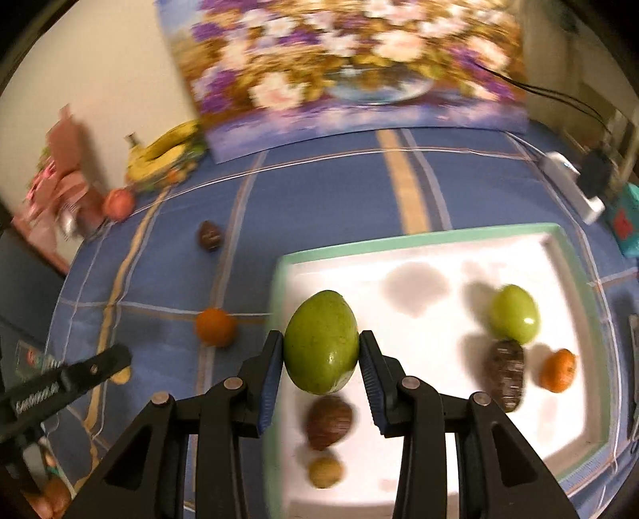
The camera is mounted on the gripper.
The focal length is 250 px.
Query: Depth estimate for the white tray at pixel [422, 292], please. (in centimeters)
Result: 18.9 cm
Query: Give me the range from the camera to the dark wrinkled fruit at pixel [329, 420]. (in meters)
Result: 0.134 m
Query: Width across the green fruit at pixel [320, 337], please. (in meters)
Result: 0.034 m
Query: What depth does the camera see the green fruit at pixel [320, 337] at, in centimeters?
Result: 10.1 cm
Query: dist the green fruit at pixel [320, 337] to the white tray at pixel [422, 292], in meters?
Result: 0.124 m
